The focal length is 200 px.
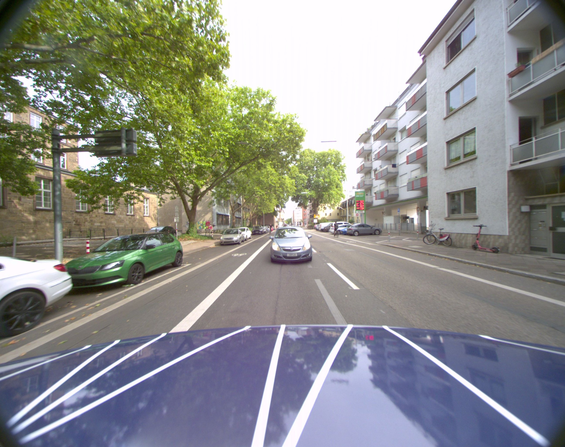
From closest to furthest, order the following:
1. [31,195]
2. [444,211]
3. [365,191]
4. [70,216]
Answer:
[444,211]
[31,195]
[70,216]
[365,191]

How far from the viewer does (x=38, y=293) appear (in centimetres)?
340

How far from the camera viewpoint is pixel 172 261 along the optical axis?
776 cm

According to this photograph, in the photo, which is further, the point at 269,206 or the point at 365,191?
the point at 269,206

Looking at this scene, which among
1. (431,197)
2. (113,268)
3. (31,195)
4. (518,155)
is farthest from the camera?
(31,195)

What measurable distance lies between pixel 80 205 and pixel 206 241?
1660 cm

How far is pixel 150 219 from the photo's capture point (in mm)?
34666

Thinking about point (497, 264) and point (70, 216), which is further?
point (70, 216)

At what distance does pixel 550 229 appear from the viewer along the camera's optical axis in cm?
748

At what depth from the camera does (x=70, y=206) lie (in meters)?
21.8

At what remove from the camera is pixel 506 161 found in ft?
26.9

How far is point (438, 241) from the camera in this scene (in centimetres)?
1169

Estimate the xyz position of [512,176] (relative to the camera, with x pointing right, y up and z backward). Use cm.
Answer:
(938, 199, -813)

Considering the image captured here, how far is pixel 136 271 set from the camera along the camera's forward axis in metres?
5.70

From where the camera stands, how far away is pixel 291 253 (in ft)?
24.1

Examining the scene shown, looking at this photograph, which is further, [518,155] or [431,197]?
[431,197]

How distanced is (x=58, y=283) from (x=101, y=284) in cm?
118

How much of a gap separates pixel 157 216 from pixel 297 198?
43684 mm

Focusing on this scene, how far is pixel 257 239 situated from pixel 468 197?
18915mm

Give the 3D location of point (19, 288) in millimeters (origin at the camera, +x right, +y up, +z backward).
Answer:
(-4217, -1004, -3164)

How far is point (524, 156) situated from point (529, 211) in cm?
224

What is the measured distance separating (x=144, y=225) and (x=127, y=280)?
111 ft

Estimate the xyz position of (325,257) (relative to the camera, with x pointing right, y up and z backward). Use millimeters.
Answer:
(2010, -1513, -9574)
